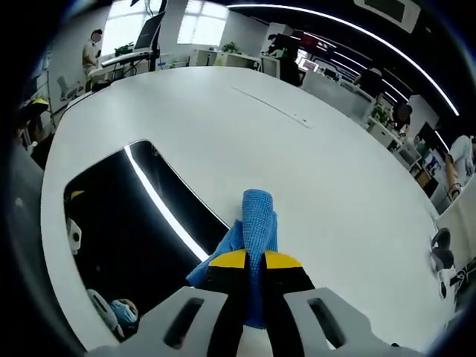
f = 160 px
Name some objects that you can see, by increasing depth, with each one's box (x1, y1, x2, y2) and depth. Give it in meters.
1. white desk: [302, 71, 375, 127]; 0.853 m
2. white office chair: [260, 57, 280, 79]; 1.530 m
3. white desk: [213, 52, 260, 68]; 2.976 m
4. green potted plant: [221, 42, 239, 53]; 3.075 m
5. white desk: [190, 50, 219, 66]; 3.371 m
6. black computer monitor: [324, 68, 337, 80]; 4.198 m

